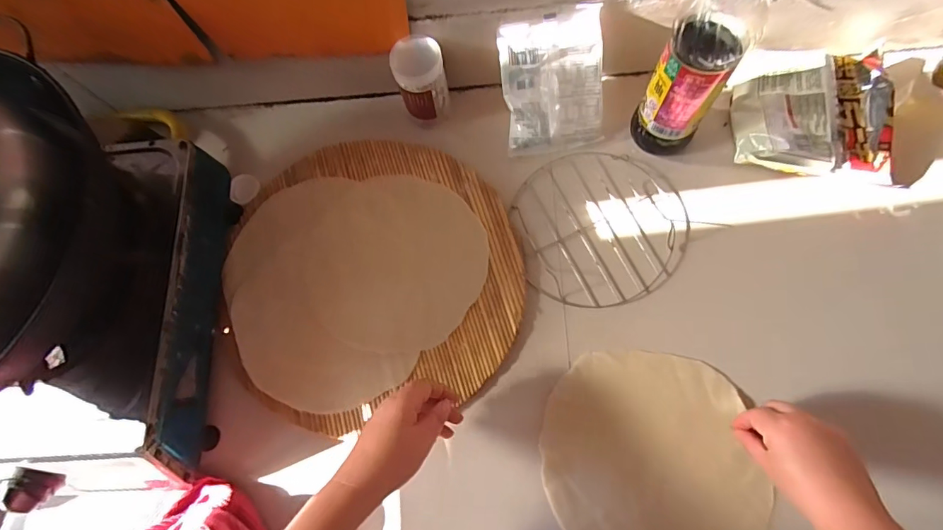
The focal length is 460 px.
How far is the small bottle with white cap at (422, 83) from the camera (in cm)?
54.8
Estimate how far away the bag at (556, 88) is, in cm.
53.2
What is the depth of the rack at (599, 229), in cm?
53.5
